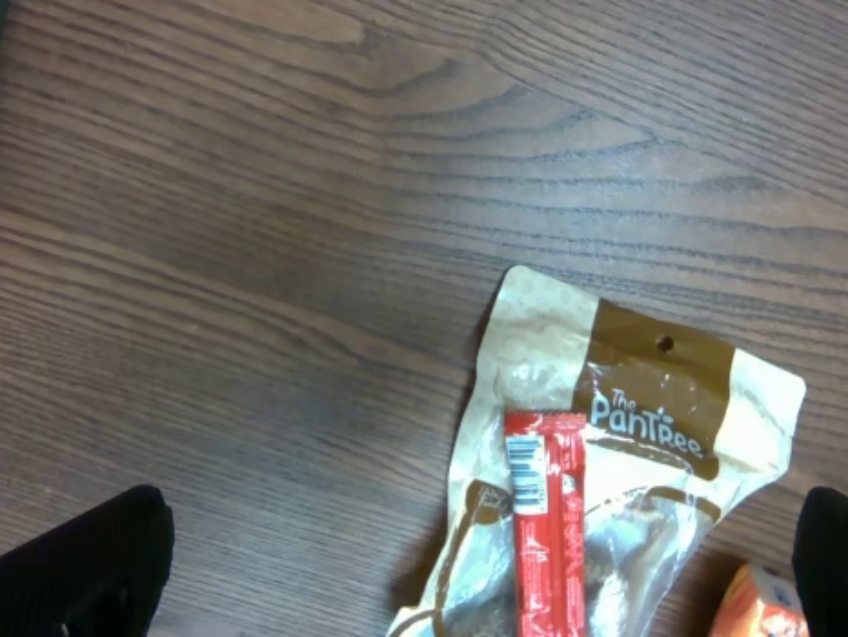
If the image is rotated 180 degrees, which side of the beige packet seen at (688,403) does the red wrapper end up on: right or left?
right
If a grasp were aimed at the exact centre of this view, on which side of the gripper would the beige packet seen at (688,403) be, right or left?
right
